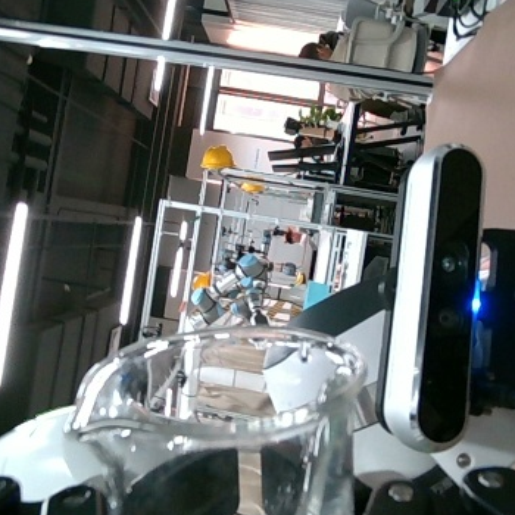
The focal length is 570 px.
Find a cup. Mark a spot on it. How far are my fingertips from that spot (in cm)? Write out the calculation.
Where the fingertips would meet: pixel (254, 438), depth ≈ 16.4 cm
Cup: pixel (215, 427), depth ≈ 10.1 cm
Forward = object depth - fingertip depth = 10.1 - 16.4 = -6.3 cm
Right of the fingertips ≈ -0.3 cm
Down from the fingertips ≈ -2.5 cm
Total distance = √(forward² + right² + down²) = √((-6.3)² + (-0.3)² + (-2.5)²) = 6.8 cm
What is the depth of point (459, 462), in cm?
20.1
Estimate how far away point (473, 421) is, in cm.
19.7
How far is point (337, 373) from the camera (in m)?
0.12
